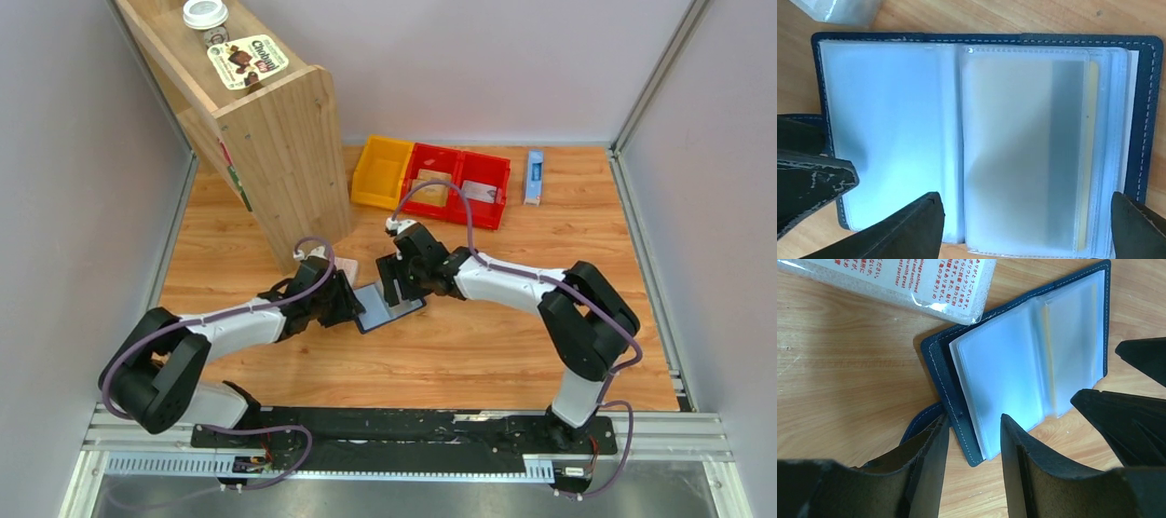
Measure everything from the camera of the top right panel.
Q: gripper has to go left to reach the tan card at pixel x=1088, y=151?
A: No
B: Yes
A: A
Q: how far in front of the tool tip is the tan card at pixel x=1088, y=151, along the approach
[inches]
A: 0.9 inches
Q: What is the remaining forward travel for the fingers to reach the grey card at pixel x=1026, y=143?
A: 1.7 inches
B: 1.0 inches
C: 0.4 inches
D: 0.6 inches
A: B
